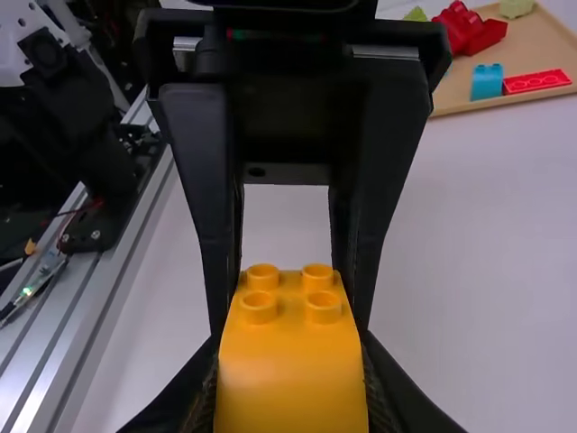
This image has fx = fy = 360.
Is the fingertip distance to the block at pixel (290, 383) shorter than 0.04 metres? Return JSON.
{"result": true}
